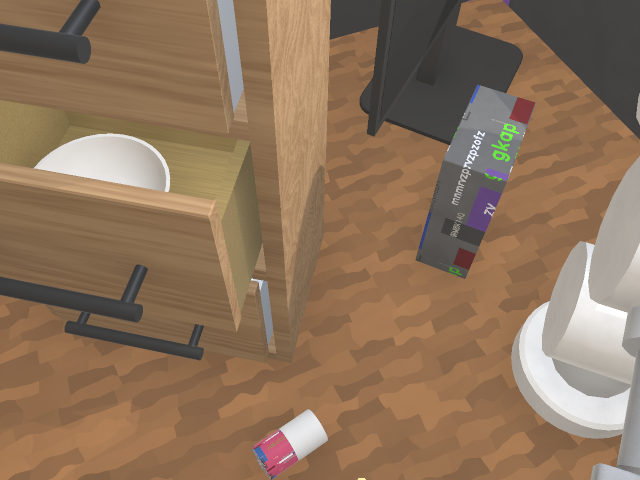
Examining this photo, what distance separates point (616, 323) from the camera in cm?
45.6

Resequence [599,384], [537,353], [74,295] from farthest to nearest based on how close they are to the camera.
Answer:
1. [537,353]
2. [599,384]
3. [74,295]

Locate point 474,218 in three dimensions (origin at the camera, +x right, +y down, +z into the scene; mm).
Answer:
(146, -20, 570)

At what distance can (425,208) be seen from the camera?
0.708 meters

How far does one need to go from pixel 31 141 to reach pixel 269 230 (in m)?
0.222

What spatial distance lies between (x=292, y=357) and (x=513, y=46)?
0.558 m

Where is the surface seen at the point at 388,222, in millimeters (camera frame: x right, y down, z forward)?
(79, -20, 696)

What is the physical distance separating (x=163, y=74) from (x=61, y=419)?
0.407 meters

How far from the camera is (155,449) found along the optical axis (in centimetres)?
55.2

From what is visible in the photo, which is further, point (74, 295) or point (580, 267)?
point (580, 267)

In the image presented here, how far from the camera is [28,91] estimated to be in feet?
1.057

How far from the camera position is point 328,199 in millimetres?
713

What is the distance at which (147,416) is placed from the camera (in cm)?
56.9

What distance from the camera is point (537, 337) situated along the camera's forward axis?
58.0 centimetres

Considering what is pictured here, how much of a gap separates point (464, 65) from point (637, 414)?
0.596m

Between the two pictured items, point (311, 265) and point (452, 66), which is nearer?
point (311, 265)

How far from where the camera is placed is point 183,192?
0.494 m
